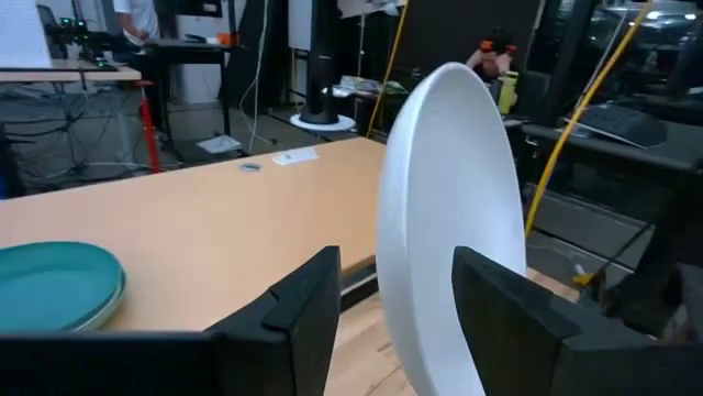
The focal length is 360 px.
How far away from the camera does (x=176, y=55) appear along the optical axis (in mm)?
2767

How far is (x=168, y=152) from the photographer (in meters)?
3.10

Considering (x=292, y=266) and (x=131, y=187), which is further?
(x=131, y=187)

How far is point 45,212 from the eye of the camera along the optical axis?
0.87 meters

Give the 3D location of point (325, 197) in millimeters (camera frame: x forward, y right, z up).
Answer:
(1073, -86, 10)

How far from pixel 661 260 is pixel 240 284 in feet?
2.24

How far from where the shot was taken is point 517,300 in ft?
0.22

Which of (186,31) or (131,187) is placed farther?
(186,31)

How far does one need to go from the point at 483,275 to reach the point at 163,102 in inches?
130.60

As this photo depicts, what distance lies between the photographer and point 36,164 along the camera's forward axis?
256.5 cm

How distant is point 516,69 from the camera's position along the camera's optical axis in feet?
7.77

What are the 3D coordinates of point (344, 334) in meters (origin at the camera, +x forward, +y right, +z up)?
(0.595, -0.017, -0.224)

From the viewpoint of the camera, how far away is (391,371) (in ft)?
1.76

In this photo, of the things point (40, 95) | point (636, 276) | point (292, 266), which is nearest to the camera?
point (636, 276)

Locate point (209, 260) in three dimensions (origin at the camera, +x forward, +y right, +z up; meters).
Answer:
(0.753, -0.308, -0.126)

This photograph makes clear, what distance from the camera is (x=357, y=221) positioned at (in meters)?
0.95

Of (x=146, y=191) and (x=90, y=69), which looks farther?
(x=90, y=69)

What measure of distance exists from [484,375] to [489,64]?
2627 millimetres

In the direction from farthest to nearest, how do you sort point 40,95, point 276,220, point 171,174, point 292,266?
point 40,95 → point 171,174 → point 276,220 → point 292,266

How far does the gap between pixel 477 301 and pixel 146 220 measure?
96.3cm

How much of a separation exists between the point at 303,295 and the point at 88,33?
3384 millimetres

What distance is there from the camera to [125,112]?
285.2 centimetres

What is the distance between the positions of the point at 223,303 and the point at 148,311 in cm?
12.2
